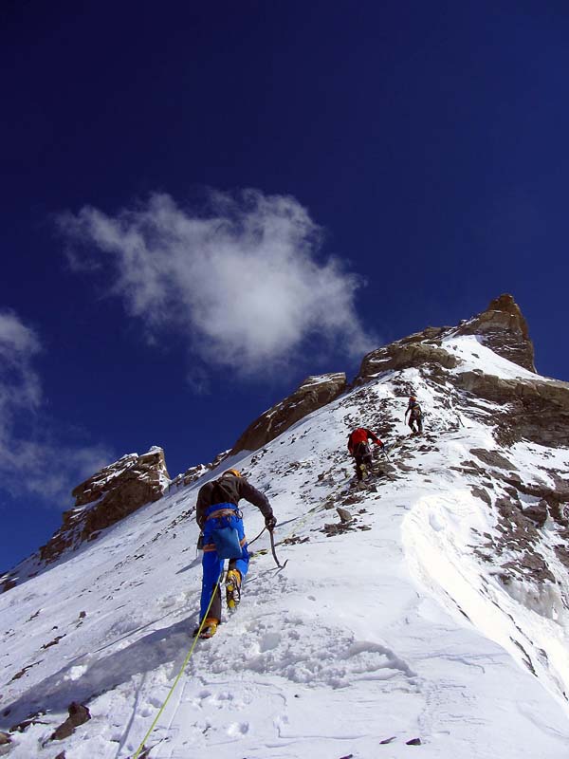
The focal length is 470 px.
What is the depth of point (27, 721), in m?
4.422
